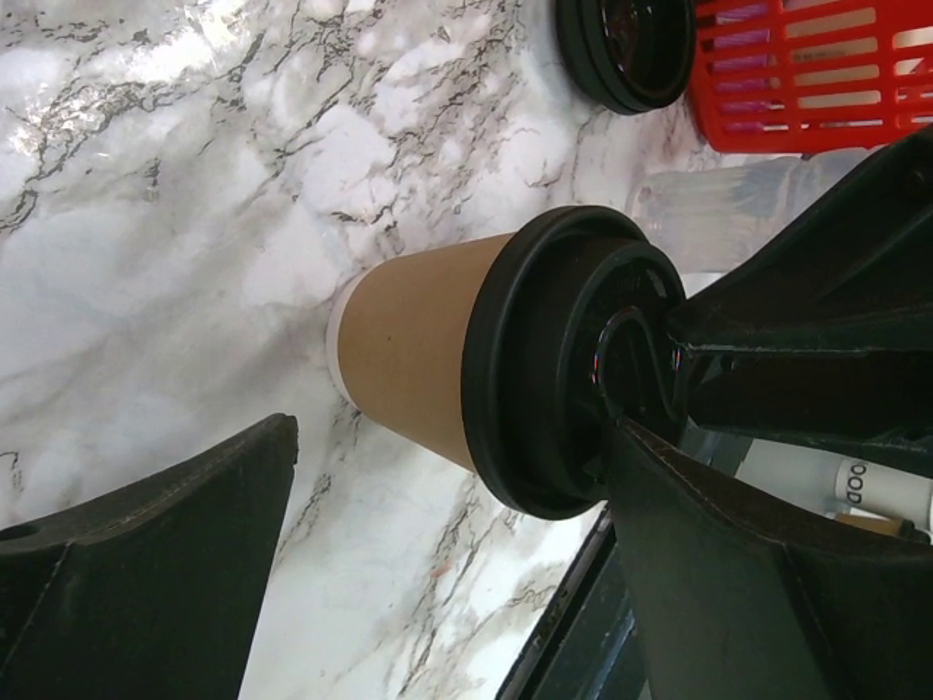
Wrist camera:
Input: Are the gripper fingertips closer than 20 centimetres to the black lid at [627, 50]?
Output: No.
